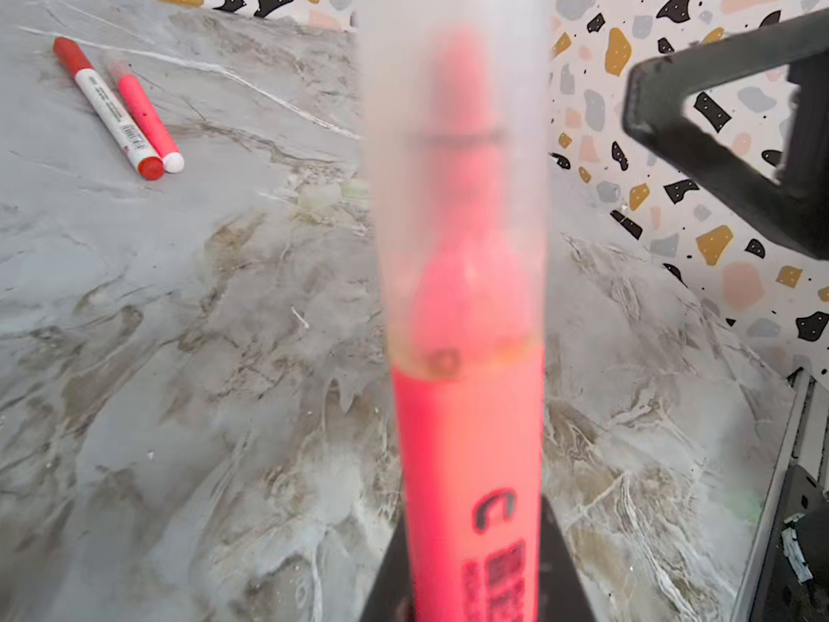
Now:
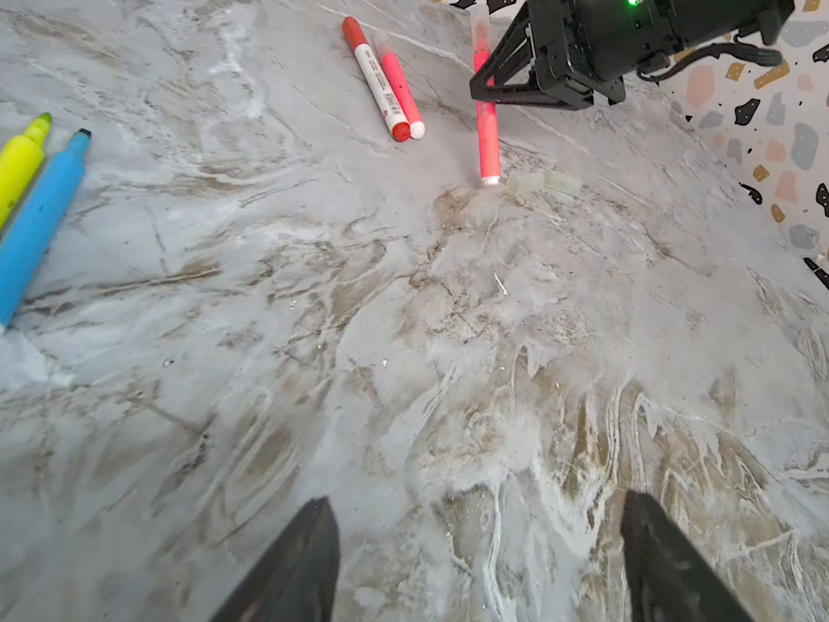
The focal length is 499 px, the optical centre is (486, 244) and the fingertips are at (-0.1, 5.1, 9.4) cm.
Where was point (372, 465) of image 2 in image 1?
[141, 589]
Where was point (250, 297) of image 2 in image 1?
out of view
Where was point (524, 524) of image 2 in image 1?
[349, 579]
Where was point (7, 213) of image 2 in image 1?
out of view
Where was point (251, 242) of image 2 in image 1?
out of view
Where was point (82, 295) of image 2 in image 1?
out of view
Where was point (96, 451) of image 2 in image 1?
out of view
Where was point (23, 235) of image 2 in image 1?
out of view
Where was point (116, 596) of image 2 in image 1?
out of view
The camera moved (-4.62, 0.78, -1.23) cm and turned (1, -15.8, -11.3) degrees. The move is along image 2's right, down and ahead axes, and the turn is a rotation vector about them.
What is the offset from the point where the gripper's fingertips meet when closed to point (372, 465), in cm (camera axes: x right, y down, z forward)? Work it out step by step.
Match in image 1: (141, 589)
Lens distortion: small
Without the rotation = (141, 589) rotated by (-1, 15.8, 11.3) degrees = (262, 498)
Disparity in x = 262 - 372 = -110 px
Pixels from centre = 262 - 486 = -224 px
Depth = (focal length × move right - pixels from centre × move ahead) / disparity = (499 × (-4.62) - (-224) × (-1.23)) / (-110) = (-2305.38 - 275.52) / (-110) = -2580.9 / (-110) = 23.5 cm
Right of the camera ≈ -5.4 cm
Down from the camera ≈ 9.7 cm
From the fingertips = (right, down, depth) - fingertips = (-5.4, 9.7, 23.5) - (-0.1, 5.1, 9.4) = (-5.3, 4.6, 14.1) cm
Would closing now pinch that exact spot? no
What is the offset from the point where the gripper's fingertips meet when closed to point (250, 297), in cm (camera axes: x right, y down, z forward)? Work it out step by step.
Match in image 1: out of view, so can't triangulate
Depth by eye ≈ 26.6 cm
Right of the camera ≈ -12.6 cm
Down from the camera ≈ 2.6 cm
From the fingertips = (right, down, depth) - fingertips = (-12.6, 2.6, 26.6) - (-0.1, 5.1, 9.4) = (-12.5, -2.5, 17.2) cm
Would closing now pinch that exact spot? no
